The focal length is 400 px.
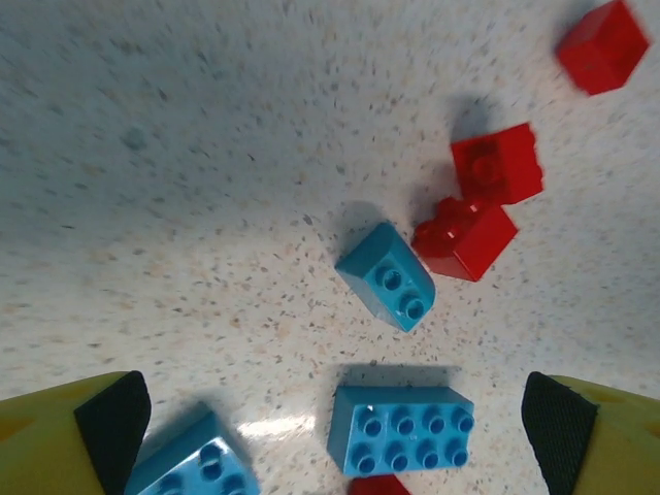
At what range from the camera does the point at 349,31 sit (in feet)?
0.564

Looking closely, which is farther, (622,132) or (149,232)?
(622,132)

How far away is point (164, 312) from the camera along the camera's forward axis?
0.154m

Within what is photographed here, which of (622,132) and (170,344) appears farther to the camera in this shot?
(622,132)

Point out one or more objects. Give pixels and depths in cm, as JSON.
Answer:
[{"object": "small blue brick", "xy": [386, 276], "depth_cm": 15.4}, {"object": "long blue brick", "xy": [402, 431], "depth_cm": 17.2}]

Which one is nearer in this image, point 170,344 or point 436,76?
point 170,344

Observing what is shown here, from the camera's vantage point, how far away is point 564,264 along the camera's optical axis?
0.228 meters

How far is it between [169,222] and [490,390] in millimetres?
183

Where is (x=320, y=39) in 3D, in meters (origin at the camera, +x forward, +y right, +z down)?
(0.168, -0.004, -0.087)

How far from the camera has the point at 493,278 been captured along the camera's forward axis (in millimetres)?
210

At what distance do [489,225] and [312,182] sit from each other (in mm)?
76

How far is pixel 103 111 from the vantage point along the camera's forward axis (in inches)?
5.58

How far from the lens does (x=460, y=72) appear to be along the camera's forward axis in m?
0.194

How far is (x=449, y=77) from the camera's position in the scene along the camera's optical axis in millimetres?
191

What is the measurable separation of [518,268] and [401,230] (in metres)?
0.076

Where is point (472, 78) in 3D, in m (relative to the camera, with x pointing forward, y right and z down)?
(0.196, 0.070, -0.083)

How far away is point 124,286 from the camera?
14.8cm

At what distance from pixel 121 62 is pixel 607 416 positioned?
17.2 centimetres
